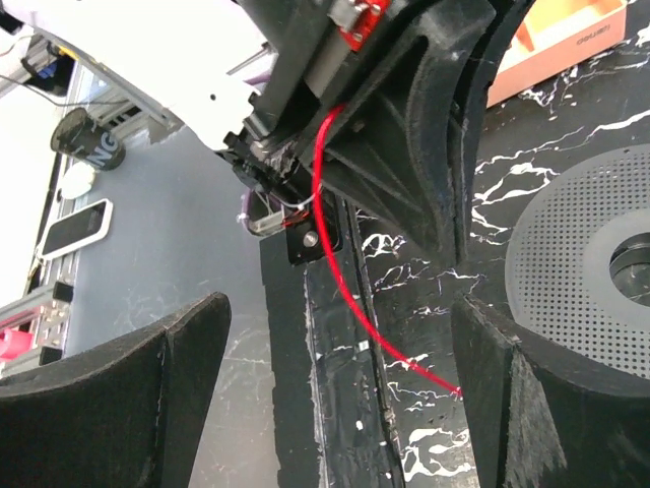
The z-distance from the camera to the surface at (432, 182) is 153 mm.
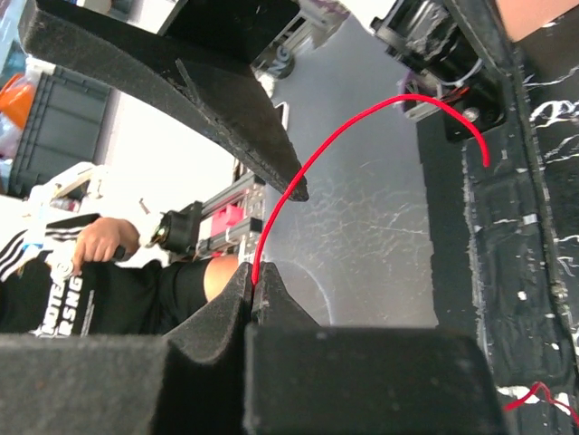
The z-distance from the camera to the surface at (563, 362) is 342 mm.
